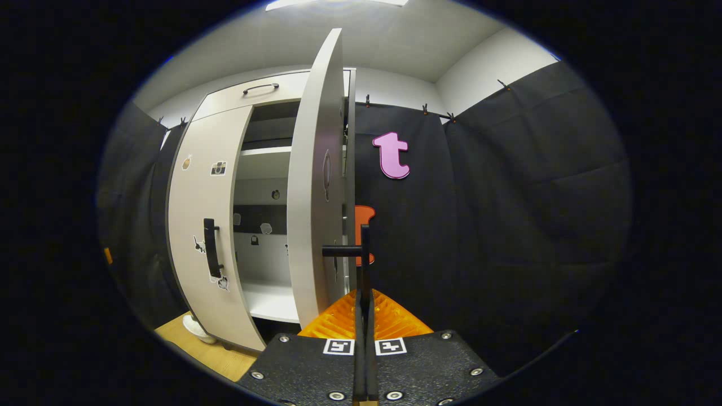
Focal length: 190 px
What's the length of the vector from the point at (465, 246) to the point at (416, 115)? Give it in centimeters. Estimated: 99.3 cm.
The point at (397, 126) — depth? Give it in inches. 39.2 in from the camera.
